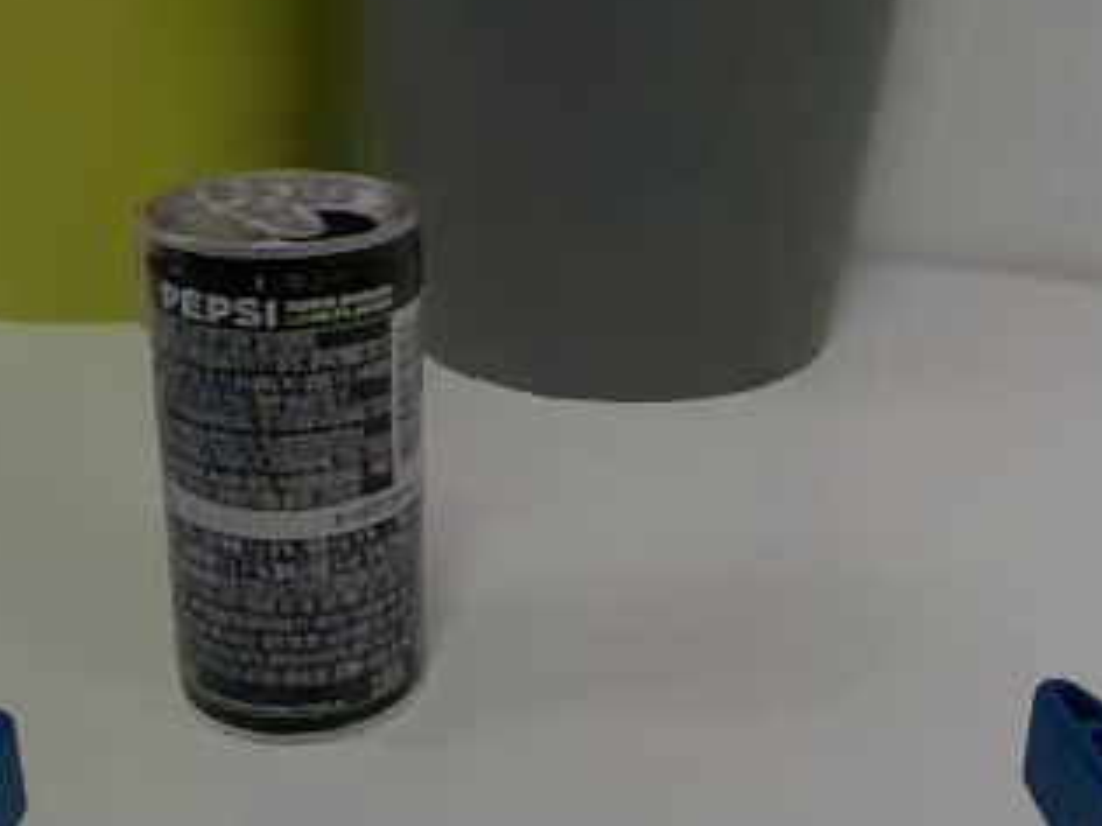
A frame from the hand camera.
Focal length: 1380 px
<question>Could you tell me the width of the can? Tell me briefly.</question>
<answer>Around 5 centimeters across.</answer>
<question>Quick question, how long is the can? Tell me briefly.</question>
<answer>It's about 11 centimeters long.</answer>
